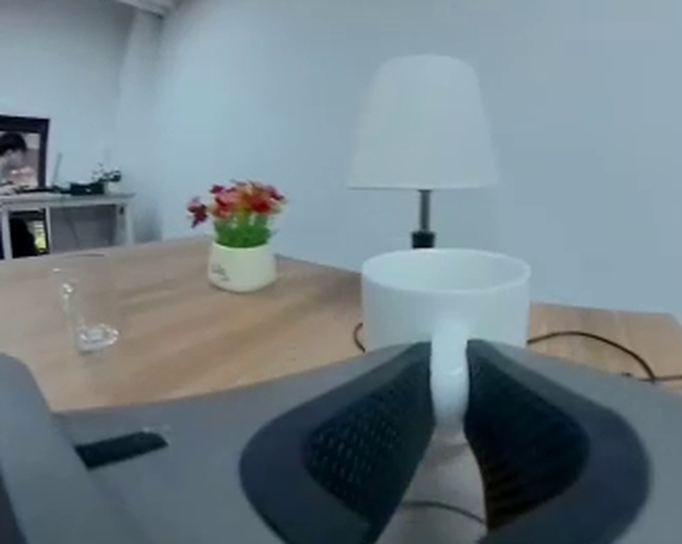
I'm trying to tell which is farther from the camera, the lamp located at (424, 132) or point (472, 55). point (472, 55)
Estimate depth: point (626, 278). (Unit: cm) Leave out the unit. 42.1
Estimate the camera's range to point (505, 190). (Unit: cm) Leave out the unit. 54.1
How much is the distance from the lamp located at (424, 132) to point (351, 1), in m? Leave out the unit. 0.756
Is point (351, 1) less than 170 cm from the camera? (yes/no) yes
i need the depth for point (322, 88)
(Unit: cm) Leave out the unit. 83.7
